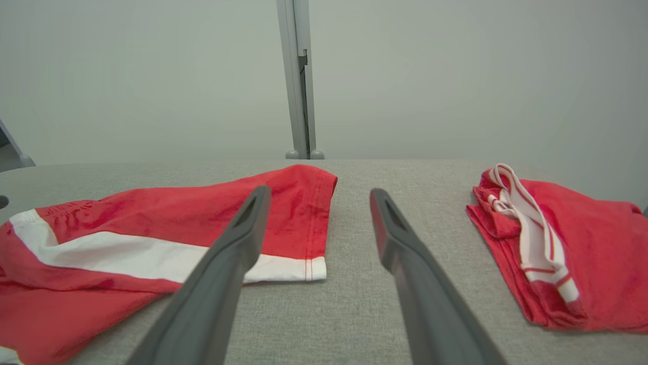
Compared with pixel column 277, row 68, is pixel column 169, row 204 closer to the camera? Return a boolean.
true
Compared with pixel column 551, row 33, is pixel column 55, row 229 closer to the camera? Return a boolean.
true
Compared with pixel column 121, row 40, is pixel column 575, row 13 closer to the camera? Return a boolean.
true
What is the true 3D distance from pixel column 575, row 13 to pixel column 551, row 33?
0.053 m
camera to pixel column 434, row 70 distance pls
0.572 m
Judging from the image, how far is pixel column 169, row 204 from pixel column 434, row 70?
0.589 m
